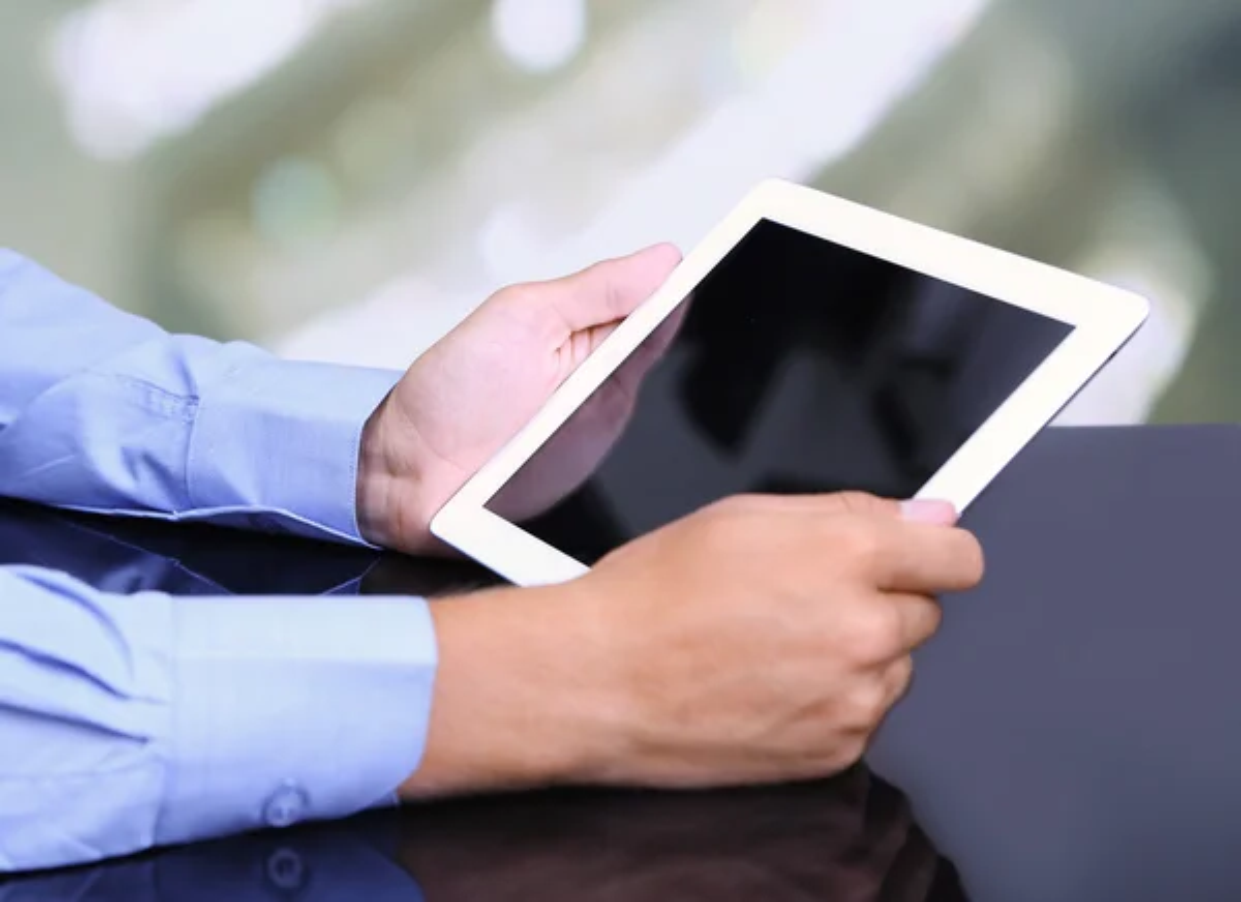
Range to the white tablet at (x=799, y=381)?
(A) 35.6 cm
(B) 56.2 cm
(C) 22.5 cm
(D) 88.8 cm
Answer: (D) 88.8 cm
